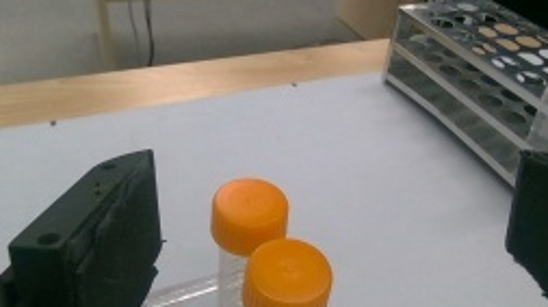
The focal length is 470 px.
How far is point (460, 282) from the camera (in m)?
0.267
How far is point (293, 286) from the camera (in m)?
0.108
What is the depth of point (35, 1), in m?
2.261
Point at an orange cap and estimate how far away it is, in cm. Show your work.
Pixel: (286, 273)
Edge pixels: (246, 281), (328, 292)
Span in pixels = sqrt((328 - 246)^2 + (292 - 281)^2) = 83 px
True span ≈ 1.9 cm
Distance = focal length * true span / span in pixels = 470 * 1.9 / 83 = 10.8 cm
